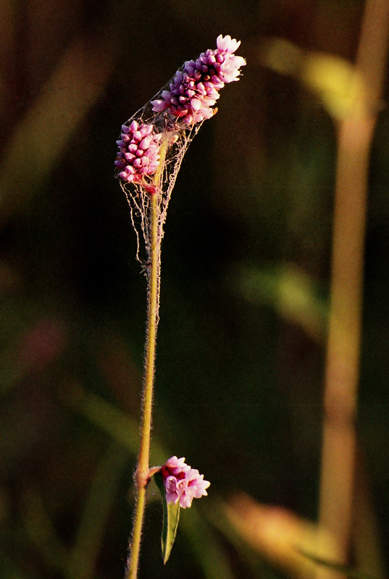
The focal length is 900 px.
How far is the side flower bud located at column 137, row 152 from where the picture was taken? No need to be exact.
18 cm

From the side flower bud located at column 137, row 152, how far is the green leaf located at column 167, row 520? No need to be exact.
7 cm

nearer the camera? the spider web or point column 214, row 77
point column 214, row 77

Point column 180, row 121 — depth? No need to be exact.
18 cm

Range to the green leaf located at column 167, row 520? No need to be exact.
18 cm

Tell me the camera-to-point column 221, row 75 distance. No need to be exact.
18 cm

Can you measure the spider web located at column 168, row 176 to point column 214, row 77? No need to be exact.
4 cm

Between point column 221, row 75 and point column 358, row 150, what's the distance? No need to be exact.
10 cm

